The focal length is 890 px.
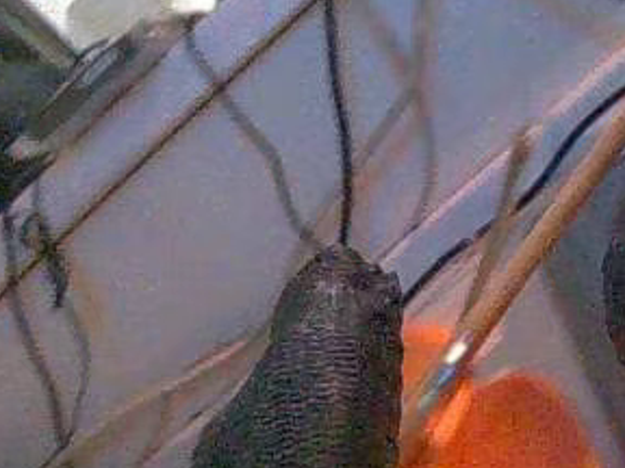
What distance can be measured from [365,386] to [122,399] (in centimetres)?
60.5

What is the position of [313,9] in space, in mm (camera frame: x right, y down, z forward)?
(2, -143, 564)

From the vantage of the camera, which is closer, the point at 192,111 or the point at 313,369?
the point at 313,369

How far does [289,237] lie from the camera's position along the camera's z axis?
602mm

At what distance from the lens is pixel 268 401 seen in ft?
0.240

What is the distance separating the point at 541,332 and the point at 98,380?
0.380 m

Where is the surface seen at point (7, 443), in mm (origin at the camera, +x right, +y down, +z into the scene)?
(-221, 155, 685)

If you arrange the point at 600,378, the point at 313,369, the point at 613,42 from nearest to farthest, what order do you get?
the point at 313,369
the point at 600,378
the point at 613,42

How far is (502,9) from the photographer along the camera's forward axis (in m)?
0.550

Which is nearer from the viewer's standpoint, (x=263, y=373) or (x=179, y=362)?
(x=263, y=373)

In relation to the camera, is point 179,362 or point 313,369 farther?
point 179,362

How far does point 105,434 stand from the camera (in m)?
0.663

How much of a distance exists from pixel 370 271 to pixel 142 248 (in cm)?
54.2

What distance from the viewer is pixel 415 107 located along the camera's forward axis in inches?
22.50

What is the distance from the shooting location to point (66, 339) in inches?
25.68

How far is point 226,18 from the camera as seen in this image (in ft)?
1.872

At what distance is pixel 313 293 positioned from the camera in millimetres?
88

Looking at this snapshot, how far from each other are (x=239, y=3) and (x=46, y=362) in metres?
0.293

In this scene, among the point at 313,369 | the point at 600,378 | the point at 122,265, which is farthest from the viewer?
the point at 122,265

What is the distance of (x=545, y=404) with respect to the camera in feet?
0.782

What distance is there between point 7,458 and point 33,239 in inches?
7.21

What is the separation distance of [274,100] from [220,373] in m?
0.196

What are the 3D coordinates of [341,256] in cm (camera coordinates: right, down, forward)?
(0.3, 0.3, 9.7)
